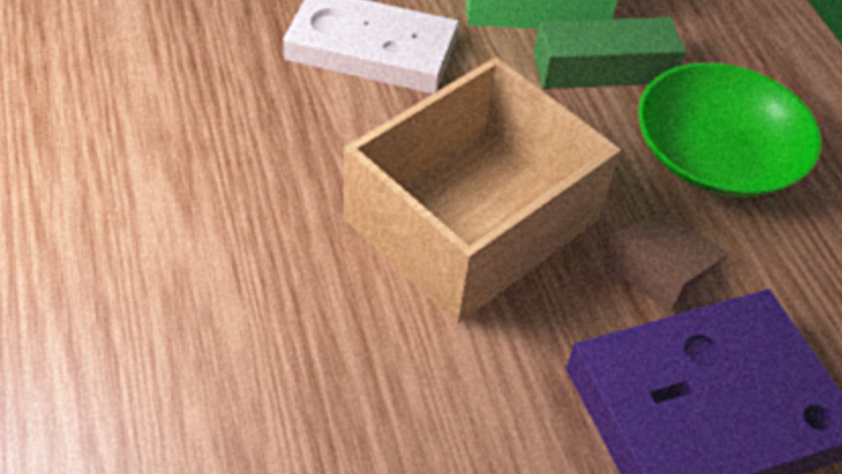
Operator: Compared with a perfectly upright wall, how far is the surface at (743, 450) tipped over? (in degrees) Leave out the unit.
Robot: 90
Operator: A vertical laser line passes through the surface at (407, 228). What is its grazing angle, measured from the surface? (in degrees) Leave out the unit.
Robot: 0
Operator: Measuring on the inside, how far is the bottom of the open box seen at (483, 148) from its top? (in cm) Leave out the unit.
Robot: 6
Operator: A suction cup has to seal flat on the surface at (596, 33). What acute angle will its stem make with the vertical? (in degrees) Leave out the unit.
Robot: 0
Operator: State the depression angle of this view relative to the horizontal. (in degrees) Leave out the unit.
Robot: 51
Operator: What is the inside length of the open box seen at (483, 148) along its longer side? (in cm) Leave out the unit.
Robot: 12
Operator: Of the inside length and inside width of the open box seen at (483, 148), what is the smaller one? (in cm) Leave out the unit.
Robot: 10
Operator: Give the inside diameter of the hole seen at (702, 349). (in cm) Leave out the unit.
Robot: 2
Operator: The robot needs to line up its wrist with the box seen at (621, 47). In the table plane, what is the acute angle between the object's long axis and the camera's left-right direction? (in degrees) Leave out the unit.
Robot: 7
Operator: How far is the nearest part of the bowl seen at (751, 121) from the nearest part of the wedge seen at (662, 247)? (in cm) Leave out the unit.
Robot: 2
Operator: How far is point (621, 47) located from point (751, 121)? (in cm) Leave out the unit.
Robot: 11
